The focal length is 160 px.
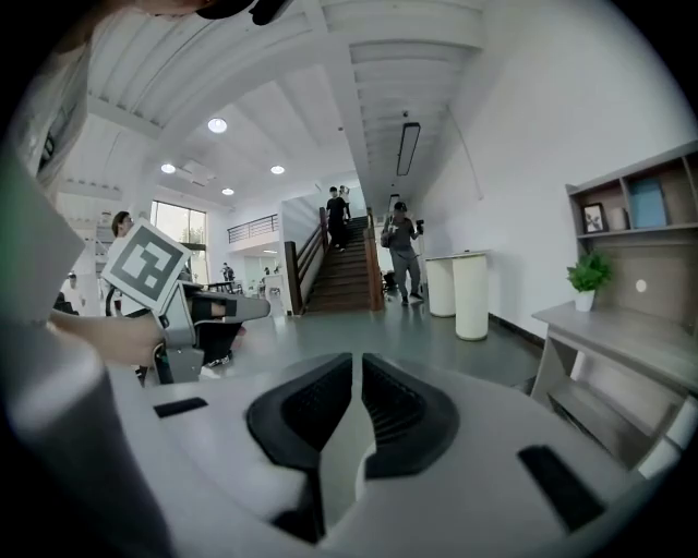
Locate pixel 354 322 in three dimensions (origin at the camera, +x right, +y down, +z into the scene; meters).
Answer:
(0.021, 0.616, 2.071)

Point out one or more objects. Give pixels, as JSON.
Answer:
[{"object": "desk", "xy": [627, 339]}]

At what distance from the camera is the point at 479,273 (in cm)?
108.5

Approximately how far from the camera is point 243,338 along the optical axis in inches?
68.38

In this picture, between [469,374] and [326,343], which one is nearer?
[469,374]

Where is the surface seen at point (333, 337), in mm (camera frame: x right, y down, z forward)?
(-210, 655, 1635)

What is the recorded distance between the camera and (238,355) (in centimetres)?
129.1

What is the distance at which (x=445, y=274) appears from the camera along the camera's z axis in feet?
5.579

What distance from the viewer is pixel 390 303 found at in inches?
111.21

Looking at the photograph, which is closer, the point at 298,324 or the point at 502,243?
the point at 502,243

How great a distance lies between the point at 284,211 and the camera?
2654mm

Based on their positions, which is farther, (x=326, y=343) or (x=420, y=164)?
(x=420, y=164)

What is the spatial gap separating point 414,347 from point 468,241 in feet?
4.655

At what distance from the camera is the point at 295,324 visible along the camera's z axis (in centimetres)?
221.0

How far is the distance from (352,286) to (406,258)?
3.681 feet

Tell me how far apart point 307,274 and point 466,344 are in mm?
2801

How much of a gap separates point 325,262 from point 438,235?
8.368 ft

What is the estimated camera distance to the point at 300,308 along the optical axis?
266.6 centimetres
